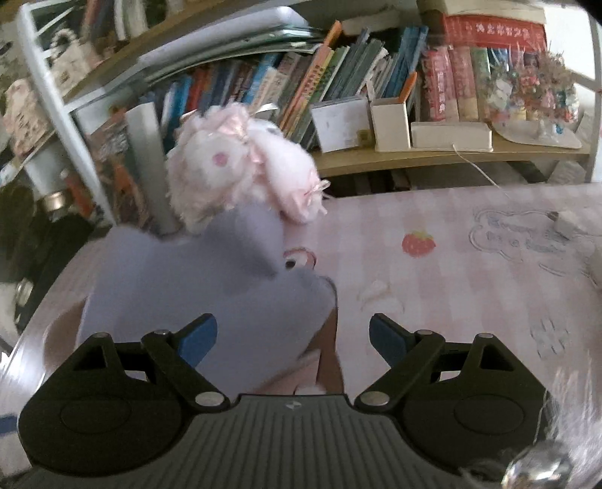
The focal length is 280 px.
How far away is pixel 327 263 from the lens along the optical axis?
0.304m

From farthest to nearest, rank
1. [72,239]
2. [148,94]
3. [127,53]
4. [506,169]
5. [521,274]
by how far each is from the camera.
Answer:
[72,239], [148,94], [506,169], [127,53], [521,274]

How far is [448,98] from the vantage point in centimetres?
33.0

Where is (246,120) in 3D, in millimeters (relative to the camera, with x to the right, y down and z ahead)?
(-54, -160, 318)

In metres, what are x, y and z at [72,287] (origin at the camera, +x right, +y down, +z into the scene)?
(-0.451, 0.077, 0.448)

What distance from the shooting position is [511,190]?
0.963 ft

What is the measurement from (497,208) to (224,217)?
341 mm

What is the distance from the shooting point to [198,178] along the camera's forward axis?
1.095 feet

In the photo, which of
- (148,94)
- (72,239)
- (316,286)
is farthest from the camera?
(72,239)

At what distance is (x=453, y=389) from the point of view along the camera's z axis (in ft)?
0.173

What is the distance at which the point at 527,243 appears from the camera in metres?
0.228

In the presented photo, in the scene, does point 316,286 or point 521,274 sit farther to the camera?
point 521,274

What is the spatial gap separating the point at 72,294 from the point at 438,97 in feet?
2.385

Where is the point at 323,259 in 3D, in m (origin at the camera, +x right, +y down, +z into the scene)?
(0.036, 0.010, 0.310)

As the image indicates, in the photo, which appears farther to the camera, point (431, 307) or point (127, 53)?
point (127, 53)

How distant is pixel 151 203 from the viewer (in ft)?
1.331

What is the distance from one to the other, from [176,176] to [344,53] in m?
0.305

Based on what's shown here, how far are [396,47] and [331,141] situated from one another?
0.611ft

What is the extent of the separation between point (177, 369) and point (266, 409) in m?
0.028

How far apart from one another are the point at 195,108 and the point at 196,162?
17.9cm

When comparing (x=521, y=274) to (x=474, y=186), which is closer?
(x=521, y=274)

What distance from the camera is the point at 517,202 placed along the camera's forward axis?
27.5 cm

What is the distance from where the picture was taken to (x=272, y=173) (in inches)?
12.57
